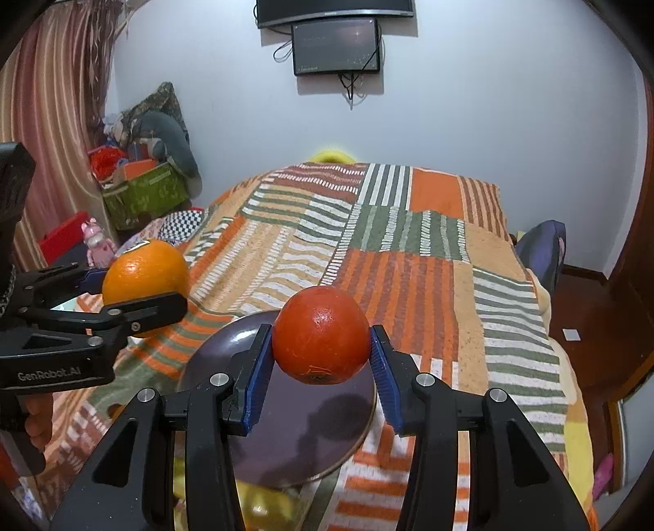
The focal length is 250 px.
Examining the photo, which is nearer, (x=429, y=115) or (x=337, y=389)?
(x=337, y=389)

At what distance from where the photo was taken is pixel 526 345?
21.8 centimetres

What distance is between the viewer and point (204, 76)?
1008 millimetres

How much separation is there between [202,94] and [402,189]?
1343mm

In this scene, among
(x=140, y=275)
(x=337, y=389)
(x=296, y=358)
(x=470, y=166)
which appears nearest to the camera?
(x=296, y=358)

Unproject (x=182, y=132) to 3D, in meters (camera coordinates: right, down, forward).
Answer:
(-0.825, -0.839, 1.194)

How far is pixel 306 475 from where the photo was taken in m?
0.143

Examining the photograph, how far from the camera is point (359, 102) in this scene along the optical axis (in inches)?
38.58

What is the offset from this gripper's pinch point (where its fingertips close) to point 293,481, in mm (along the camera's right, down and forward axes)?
(-21, 120, 9)

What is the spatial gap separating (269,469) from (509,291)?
0.387 metres

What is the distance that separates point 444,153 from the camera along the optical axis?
3.326ft

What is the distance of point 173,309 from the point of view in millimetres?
124

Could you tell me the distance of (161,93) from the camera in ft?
3.331

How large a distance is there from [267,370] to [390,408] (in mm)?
49

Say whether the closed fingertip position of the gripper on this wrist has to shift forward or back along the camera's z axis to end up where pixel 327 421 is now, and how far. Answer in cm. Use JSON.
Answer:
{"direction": "forward", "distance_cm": 6.0}

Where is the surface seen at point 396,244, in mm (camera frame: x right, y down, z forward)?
(122, -43, 388)

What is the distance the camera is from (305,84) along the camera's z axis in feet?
3.205

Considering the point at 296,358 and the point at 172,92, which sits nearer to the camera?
the point at 296,358

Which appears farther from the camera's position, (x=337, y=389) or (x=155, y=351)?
(x=155, y=351)

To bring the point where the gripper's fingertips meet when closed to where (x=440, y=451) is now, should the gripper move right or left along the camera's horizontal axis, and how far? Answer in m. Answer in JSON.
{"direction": "right", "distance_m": 0.028}

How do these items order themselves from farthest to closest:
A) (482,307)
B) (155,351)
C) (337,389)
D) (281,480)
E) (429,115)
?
(429,115) → (482,307) → (155,351) → (337,389) → (281,480)

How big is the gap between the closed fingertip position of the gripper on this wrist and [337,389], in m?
0.114

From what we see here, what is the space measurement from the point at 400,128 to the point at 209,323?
114.5 cm

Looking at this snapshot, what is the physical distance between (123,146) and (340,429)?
1800mm

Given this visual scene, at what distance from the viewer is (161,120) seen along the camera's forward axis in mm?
1079

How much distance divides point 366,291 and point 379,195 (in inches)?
9.58

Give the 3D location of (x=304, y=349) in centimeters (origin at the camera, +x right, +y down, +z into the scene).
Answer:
(-0.6, 3.0, 9.3)
